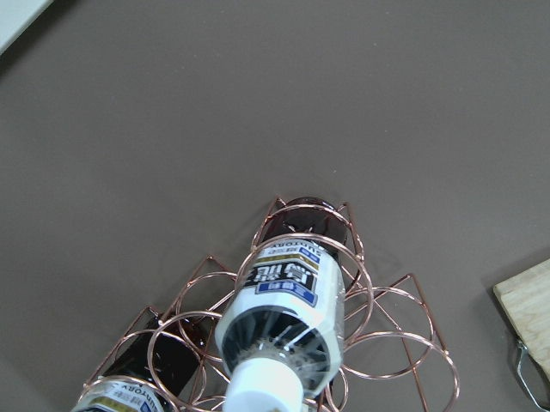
Of point 11,75 and point 322,228, which lies nearer to the camera?
point 322,228
How far from the camera would you say point 496,196 is (cm)?
33.9 cm
How much farther away does point 128,265 sit than point 119,388 (cm)?
10.2 cm
please estimate depth for point 414,27
I need it in cm.
30.2 cm
distance camera point 299,171
I need it in cm.
34.6 cm
